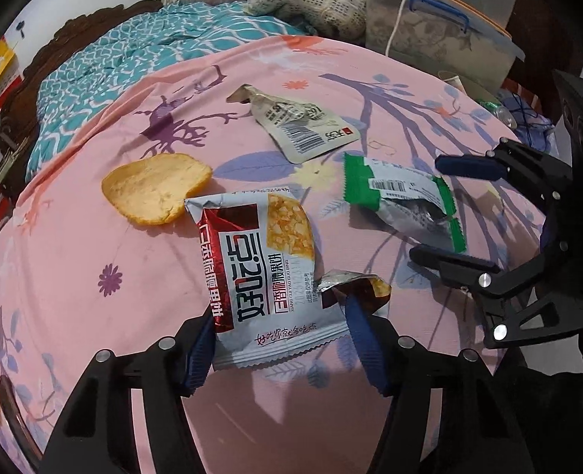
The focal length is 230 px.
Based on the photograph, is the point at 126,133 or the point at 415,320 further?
the point at 126,133

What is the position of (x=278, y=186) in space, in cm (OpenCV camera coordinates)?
(-0.9, -3.7, 16.5)

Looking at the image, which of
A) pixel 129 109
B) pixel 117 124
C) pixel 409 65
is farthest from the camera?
pixel 409 65

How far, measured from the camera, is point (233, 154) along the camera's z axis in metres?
0.19

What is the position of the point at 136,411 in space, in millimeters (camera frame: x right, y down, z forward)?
(-96, 107, 88)

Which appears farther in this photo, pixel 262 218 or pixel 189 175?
pixel 189 175

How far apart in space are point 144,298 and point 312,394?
117mm

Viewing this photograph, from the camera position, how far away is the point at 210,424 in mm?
91

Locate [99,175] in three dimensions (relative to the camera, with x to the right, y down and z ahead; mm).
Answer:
(-217, -71, 191)

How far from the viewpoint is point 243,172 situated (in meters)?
0.17

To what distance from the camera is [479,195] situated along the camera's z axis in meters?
0.16

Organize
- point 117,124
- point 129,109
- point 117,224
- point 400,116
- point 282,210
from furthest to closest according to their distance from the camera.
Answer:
point 129,109, point 117,124, point 400,116, point 117,224, point 282,210

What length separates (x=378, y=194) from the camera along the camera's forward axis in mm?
134

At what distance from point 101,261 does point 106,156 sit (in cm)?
16.6

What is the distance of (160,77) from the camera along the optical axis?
31.5cm

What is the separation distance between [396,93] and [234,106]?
0.699 ft

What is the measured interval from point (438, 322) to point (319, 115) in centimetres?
19.8

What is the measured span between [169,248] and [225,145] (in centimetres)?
10.7

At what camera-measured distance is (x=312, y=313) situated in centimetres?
10.9

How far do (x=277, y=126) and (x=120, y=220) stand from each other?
161 mm

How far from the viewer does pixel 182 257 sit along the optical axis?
13.9cm

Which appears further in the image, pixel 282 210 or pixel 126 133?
pixel 126 133

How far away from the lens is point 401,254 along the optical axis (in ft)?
0.45
